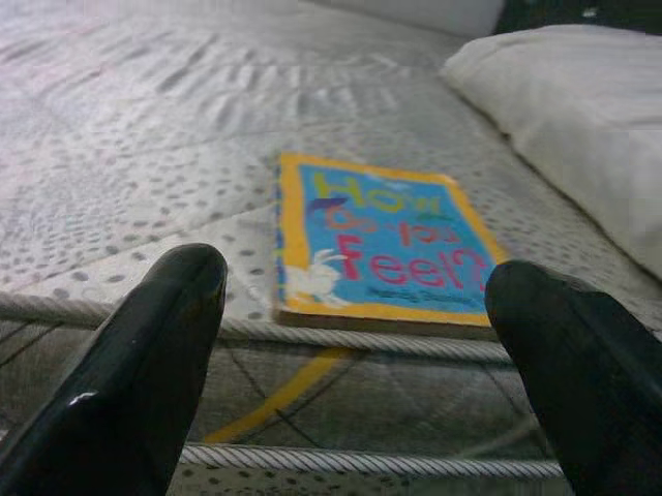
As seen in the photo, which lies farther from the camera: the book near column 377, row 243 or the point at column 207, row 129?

The point at column 207, row 129, I'd say.

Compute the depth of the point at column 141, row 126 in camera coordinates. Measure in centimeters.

It's about 37.1 cm away.

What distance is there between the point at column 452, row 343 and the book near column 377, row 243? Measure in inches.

Close to 3.4 in.

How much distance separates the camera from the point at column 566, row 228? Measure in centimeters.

Somewhere near 40.8 cm.

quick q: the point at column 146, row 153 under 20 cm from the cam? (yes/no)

No

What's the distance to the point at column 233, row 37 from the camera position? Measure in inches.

I'd say 28.1 in.

